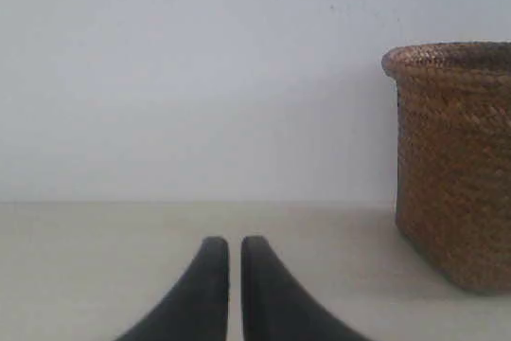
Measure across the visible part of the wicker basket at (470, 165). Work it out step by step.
True span ≈ 30.4 cm
Edges: (461, 43), (461, 288)
Span in pixels = 288 − 43 = 245 px
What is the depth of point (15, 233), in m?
0.61
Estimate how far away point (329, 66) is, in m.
0.63
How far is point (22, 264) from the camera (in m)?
0.54
